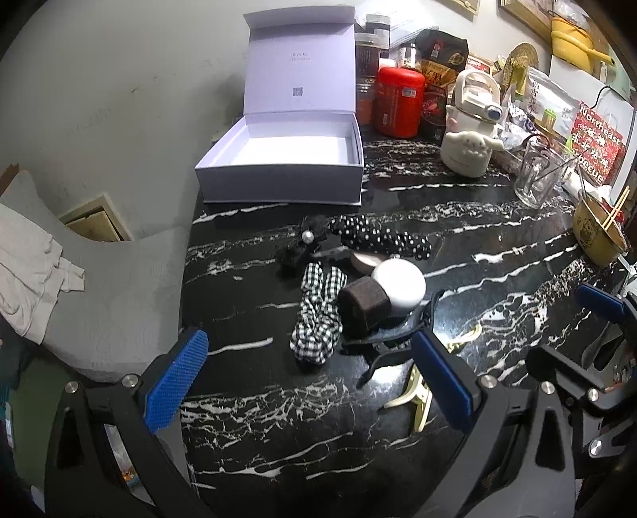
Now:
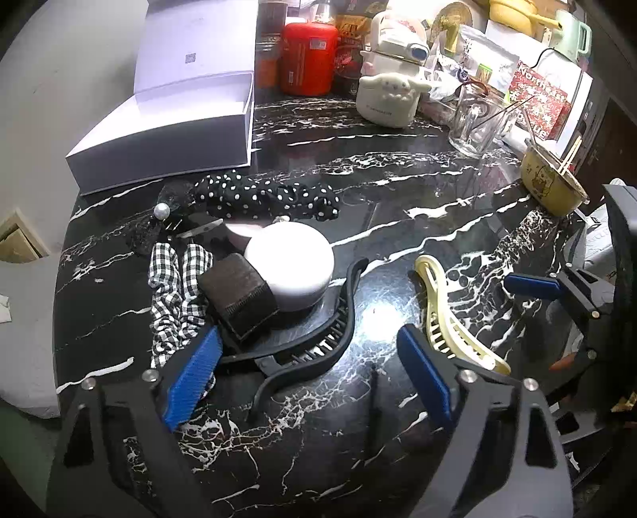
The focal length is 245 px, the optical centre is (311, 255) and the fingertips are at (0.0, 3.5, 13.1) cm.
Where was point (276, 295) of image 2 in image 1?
[392, 305]
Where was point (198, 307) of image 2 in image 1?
[332, 306]
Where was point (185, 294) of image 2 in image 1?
[325, 298]
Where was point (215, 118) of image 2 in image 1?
[341, 166]
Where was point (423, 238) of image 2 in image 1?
[482, 278]
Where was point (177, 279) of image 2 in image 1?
[321, 288]
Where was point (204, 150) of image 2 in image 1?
[325, 188]
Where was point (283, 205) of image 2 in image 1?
[397, 248]
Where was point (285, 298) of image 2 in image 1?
[396, 308]
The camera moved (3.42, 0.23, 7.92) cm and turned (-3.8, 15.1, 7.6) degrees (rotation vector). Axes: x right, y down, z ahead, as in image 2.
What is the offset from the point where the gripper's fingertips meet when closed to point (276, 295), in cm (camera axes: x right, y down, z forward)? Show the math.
Same point in image 1: (392, 305)
Lens distortion: too large to triangulate
Estimated depth ≈ 11.8 cm
Right of the camera = (x - centre x) × depth / focal length = (276 - 311) × 11.8 / 245 = -1.7 cm
Down from the camera = (y - centre y) × depth / focal length = (295 - 255) × 11.8 / 245 = 1.9 cm
From the fingertips = (right, down, depth) - fingertips = (-1.7, 1.9, 11.8) - (0.0, 3.5, 13.1) = (-1.7, -1.6, -1.3) cm
Between the fingers? maybe
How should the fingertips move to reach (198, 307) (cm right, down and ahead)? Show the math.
Same point in image 1: (332, 306)
Lens distortion: too large to triangulate
Estimated depth ≈ 11.9 cm
Right of the camera ≈ -6.0 cm
Down from the camera ≈ 2.8 cm
From the fingertips = (right, down, depth) - fingertips = (-6.0, 2.8, 11.9) - (0.0, 3.5, 13.1) = (-6.0, -0.7, -1.2) cm
Between the fingers? no
